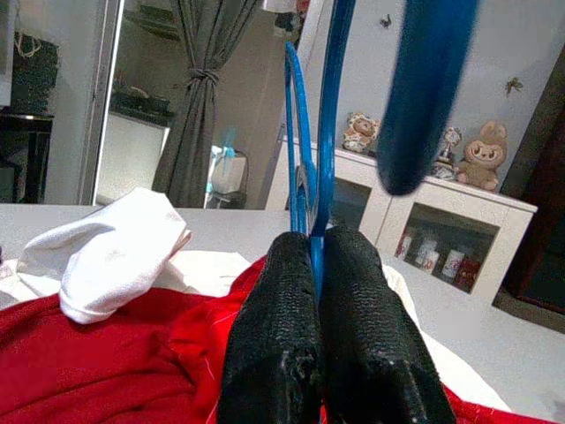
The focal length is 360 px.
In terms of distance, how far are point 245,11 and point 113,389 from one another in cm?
144.7

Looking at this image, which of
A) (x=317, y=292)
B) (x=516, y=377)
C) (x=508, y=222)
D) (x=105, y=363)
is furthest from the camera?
(x=508, y=222)

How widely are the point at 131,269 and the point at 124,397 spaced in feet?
0.292

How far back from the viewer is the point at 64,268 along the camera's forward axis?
0.316m

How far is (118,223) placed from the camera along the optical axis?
278 mm

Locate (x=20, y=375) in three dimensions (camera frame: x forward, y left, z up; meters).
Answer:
(0.231, 0.168, -0.107)

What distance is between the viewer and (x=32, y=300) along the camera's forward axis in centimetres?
28.4

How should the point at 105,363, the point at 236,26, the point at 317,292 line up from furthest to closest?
the point at 236,26 → the point at 105,363 → the point at 317,292

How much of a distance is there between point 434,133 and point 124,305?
0.306 m

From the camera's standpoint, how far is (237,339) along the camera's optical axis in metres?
0.061

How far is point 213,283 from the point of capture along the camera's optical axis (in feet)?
1.495

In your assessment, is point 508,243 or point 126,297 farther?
point 508,243

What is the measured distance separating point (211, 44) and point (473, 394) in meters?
1.454

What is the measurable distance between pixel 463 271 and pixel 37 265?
1146 mm

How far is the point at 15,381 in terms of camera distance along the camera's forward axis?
22.7cm

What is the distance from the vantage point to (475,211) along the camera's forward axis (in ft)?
3.393

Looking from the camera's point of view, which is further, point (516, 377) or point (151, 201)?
point (516, 377)

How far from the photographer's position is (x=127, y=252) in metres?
0.275

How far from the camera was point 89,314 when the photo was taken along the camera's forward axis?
0.263 meters

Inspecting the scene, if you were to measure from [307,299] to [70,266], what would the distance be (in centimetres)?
27.2

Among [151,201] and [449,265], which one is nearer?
[151,201]

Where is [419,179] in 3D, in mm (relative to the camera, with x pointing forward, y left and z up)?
(63, -24, 5)

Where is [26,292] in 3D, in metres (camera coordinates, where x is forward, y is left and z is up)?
(0.315, 0.226, -0.073)
